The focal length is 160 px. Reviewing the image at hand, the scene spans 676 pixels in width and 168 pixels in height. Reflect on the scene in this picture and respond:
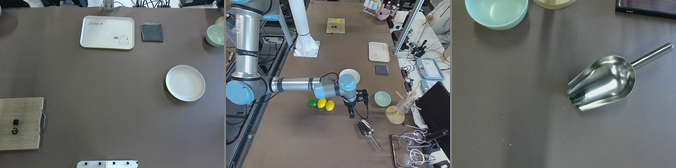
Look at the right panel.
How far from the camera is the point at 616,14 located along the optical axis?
40.1 cm

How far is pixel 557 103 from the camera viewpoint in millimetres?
369

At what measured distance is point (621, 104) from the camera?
1.213 feet

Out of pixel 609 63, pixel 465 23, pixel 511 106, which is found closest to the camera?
pixel 609 63

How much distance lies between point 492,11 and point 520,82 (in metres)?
0.183

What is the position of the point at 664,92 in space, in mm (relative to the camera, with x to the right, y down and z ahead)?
(232, 21, 374)

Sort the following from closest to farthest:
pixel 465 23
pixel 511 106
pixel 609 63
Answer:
pixel 609 63, pixel 511 106, pixel 465 23

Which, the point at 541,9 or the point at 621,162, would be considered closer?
the point at 621,162

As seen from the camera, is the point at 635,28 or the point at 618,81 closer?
the point at 618,81

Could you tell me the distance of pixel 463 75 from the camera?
375 mm

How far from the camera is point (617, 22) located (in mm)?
398

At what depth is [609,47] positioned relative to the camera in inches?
15.32

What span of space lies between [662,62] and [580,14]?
0.230 metres

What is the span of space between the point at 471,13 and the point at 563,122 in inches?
12.08

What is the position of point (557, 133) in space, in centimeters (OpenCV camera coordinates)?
(-1.6, 11.2, 35.9)

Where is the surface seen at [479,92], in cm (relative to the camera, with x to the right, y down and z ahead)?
(-19.4, 2.1, 37.0)

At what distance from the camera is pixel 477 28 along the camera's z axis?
1.285ft

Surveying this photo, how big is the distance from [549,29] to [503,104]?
207mm

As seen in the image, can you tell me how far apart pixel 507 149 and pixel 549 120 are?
0.109 m

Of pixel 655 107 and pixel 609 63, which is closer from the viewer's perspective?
pixel 609 63

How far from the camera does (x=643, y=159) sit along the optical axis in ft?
1.159

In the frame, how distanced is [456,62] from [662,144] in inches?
19.93

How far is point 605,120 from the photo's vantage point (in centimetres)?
36.4
